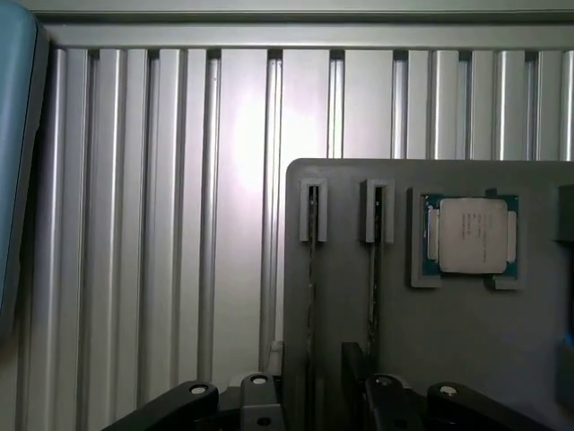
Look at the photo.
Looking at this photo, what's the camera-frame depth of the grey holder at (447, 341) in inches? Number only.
8.2

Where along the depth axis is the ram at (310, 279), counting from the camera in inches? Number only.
8.2

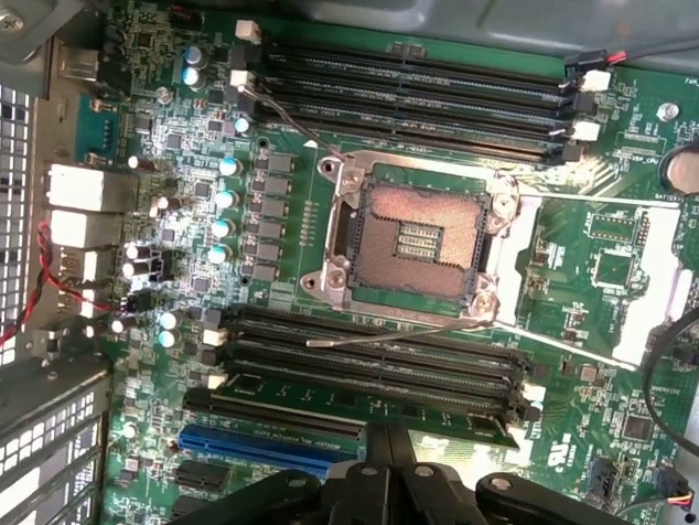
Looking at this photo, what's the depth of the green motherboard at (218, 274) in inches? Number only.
8.4

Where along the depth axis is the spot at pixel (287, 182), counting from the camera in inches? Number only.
7.9

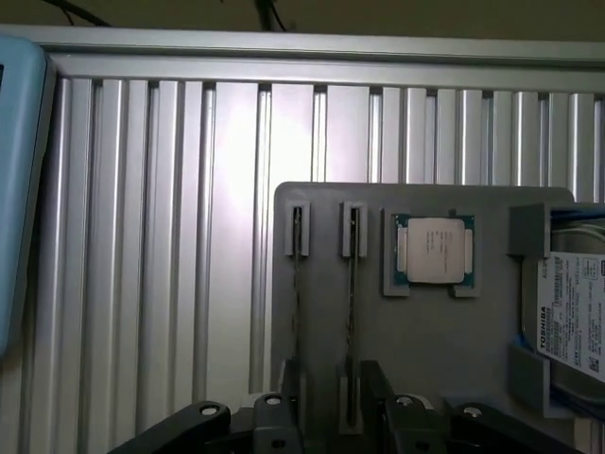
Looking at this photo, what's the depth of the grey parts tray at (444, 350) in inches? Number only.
9.9

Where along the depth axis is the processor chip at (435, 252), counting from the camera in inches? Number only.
9.5

